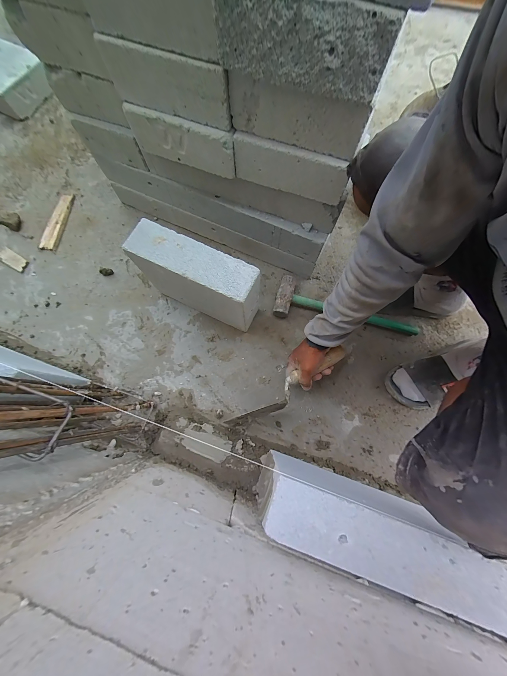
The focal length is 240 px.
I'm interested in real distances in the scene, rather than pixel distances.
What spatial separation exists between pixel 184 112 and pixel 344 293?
0.389 m

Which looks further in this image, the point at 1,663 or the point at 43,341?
the point at 43,341

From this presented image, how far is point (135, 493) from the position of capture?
34.1 cm

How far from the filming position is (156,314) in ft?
2.091

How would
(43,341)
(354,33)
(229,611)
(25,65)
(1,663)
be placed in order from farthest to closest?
(25,65)
(43,341)
(354,33)
(229,611)
(1,663)

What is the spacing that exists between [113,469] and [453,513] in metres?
0.452

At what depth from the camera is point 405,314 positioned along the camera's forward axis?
0.621 metres

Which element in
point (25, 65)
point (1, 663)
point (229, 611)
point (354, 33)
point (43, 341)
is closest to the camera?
point (1, 663)

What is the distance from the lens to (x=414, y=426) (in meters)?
0.561

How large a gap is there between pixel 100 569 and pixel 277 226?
574mm

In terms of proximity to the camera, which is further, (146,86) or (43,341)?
(43,341)

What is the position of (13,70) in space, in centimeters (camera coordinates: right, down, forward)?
(-81.6, -90.7, 81.9)

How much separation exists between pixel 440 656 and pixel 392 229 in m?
0.468

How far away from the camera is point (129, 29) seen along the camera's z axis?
35.3 centimetres

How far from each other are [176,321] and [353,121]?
0.517m

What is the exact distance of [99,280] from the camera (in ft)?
2.180

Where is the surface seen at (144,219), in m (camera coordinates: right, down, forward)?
(-0.209, -0.229, 0.465)

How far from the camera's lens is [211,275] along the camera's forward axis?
43.5cm

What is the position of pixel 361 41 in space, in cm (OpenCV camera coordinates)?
(11.1, -30.5, 24.8)

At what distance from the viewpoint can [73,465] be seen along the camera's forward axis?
348mm

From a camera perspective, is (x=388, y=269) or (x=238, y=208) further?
(x=238, y=208)

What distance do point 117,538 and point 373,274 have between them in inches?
17.44

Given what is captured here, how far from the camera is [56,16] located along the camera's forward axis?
38.5 cm
